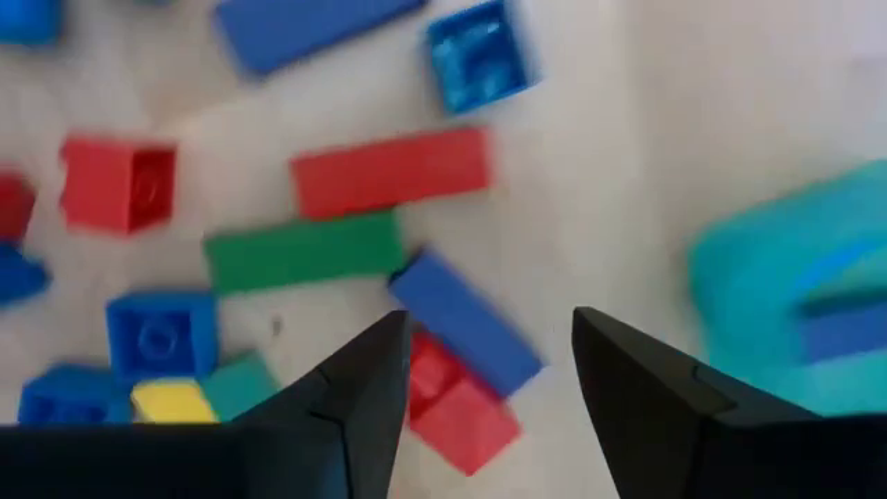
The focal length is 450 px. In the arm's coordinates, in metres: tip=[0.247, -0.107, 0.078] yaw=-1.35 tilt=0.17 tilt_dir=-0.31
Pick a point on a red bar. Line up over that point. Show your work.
Red bar: pixel (377, 175)
Going straight down, the gripper lands at: (453, 253)
Gap right in the image ≈ -0.030 m
Gap up in the image ≈ 0.033 m
Image right, in the arm's axes = (cos(yaw), sin(yaw)) = (cos(-1.35), sin(-1.35)) = (0.219, -0.976)
Image up, in the arm's axes = (-sin(yaw), cos(yaw)) = (0.976, 0.219)
Move = gap right * image right + gap up * image up = -0.030 * (0.219, -0.976) + 0.033 * (0.976, 0.219) = (0.026, 0.037) m
Goal = tip + move = (0.247, -0.107) + (0.026, 0.037) = (0.273, -0.070) m
Distance to move = sqrt(0.026^2 + 0.037^2) = 0.045 m
Lined up to begin with (within 0.02 m)? 0.045 >= 0.02, so no
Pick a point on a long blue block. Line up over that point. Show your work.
Long blue block: pixel (460, 318)
Going straight down, the gripper lands at: (453, 253)
Gap right in the image ≈ 0.003 m
Gap up in the image ≈ -0.025 m
Image right, in the arm's axes = (cos(yaw), sin(yaw)) = (cos(-1.35), sin(-1.35)) = (0.219, -0.976)
Image up, in the arm's axes = (-sin(yaw), cos(yaw)) = (0.976, 0.219)
Move = gap right * image right + gap up * image up = 0.003 * (0.219, -0.976) + (-0.025) * (0.976, 0.219) = (-0.024, -0.008) m
Goal = tip + move = (0.247, -0.107) + (-0.024, -0.008) = (0.223, -0.115) m
Distance to move = sqrt((-0.024)^2 + (-0.008)^2) = 0.025 m
Lined up to begin with (within 0.02 m)? 0.025 >= 0.02, so no
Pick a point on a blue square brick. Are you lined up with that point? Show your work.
Blue square brick: pixel (161, 323)
Going straight down, the gripper lands at: (453, 253)
Gap right in the image ≈ -0.114 m
Gap up in the image ≈ -0.022 m
Image right, in the arm's axes = (cos(yaw), sin(yaw)) = (cos(-1.35), sin(-1.35)) = (0.219, -0.976)
Image up, in the arm's axes = (-sin(yaw), cos(yaw)) = (0.976, 0.219)
Move = gap right * image right + gap up * image up = -0.114 * (0.219, -0.976) + (-0.022) * (0.976, 0.219) = (-0.046, 0.106) m
Goal = tip + move = (0.247, -0.107) + (-0.046, 0.106) = (0.201, -0.001) m
Distance to move = sqrt((-0.046)^2 + 0.106^2) = 0.116 m
Lined up (within 0.02 m)? 0.116 >= 0.02, so no
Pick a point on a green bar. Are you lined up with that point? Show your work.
Green bar: pixel (300, 251)
Going straight down, the gripper lands at: (453, 253)
Gap right in the image ≈ -0.061 m
Gap up in the image ≈ 0.004 m
Image right, in the arm's axes = (cos(yaw), sin(yaw)) = (cos(-1.35), sin(-1.35)) = (0.219, -0.976)
Image up, in the arm's axes = (-sin(yaw), cos(yaw)) = (0.976, 0.219)
Move = gap right * image right + gap up * image up = -0.061 * (0.219, -0.976) + 0.004 * (0.976, 0.219) = (-0.009, 0.060) m
Goal = tip + move = (0.247, -0.107) + (-0.009, 0.060) = (0.238, -0.047) m
Distance to move = sqrt((-0.009)^2 + 0.060^2) = 0.061 m
Lined up (within 0.02 m)? 0.061 >= 0.02, so no
